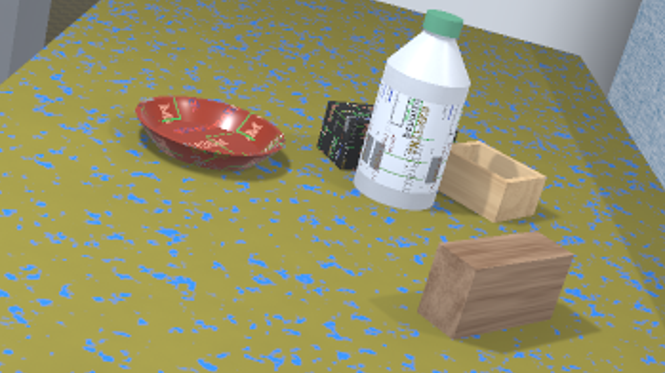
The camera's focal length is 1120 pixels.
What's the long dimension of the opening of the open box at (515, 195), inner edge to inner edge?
around 6.5 cm
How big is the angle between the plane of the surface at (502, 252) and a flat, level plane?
around 0 degrees
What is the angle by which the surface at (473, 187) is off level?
around 90 degrees
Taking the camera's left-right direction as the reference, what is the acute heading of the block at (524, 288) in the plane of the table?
around 38 degrees
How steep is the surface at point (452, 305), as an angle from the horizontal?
around 89 degrees
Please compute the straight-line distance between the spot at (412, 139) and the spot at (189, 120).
around 19.6 cm
